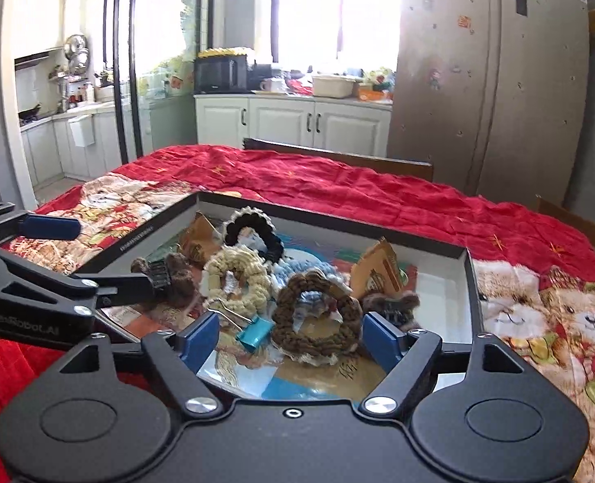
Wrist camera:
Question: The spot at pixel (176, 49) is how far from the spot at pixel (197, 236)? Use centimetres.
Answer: The distance is about 218.6 centimetres.

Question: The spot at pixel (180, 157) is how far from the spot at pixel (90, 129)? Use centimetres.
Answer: The distance is about 246.6 centimetres.

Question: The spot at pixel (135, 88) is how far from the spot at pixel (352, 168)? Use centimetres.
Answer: The distance is about 167.6 centimetres.

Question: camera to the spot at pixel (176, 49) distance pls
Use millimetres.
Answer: Approximately 1768 millimetres.

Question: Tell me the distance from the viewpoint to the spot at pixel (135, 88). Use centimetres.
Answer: Around 151.1 centimetres.

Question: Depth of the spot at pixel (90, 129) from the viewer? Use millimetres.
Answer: That's 2212 millimetres.

